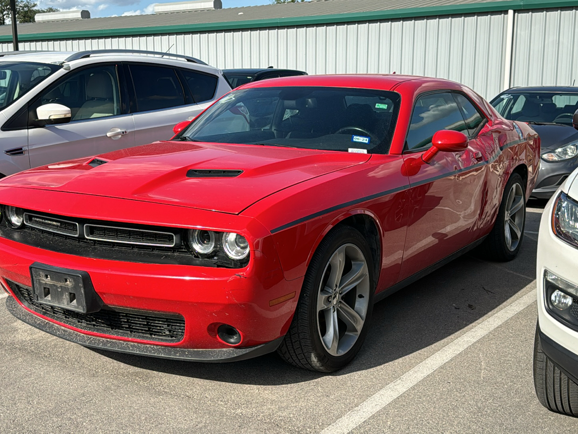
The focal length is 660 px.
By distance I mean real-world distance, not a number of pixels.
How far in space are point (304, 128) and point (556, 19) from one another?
12.4 meters

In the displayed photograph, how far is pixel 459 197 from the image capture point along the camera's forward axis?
4532 millimetres

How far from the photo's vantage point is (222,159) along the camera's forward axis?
3769 millimetres

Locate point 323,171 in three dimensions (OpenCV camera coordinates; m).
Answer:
(0.18, -0.24, 3.53)

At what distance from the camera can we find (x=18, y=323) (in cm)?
411

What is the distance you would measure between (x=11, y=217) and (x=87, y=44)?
20733 millimetres

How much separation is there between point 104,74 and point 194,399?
3.80 meters

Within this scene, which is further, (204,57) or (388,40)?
(204,57)

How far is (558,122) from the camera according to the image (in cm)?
915

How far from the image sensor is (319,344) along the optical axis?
3271 mm

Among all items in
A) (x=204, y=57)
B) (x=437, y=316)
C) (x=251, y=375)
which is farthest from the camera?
(x=204, y=57)

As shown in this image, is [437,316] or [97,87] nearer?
[437,316]

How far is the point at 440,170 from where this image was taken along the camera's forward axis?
4257 mm

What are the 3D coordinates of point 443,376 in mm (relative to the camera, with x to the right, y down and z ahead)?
(802, 828, 3459)

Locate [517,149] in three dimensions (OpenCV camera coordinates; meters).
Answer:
(1.92, -0.57, 5.61)

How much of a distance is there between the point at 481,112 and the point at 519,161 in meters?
0.61

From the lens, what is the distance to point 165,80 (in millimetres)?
6598

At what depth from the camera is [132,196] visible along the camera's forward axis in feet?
10.3

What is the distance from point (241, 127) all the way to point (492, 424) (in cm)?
251

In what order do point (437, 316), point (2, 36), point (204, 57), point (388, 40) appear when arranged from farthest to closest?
1. point (2, 36)
2. point (204, 57)
3. point (388, 40)
4. point (437, 316)

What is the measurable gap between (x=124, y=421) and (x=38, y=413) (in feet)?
1.34

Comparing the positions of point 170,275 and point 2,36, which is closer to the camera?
point 170,275

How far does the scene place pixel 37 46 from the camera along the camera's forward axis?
23.6 meters
